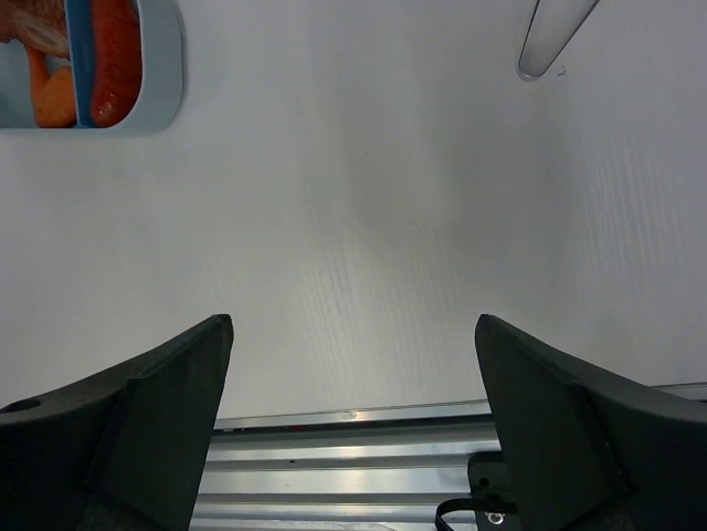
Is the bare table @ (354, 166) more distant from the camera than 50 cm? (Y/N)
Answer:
N
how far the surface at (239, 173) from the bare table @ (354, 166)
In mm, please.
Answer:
83 mm
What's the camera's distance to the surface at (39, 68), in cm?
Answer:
31.0 cm
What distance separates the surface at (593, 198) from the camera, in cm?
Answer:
24.1 cm
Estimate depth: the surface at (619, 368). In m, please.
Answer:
0.253 m
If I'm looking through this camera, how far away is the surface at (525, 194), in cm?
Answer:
25.1 cm
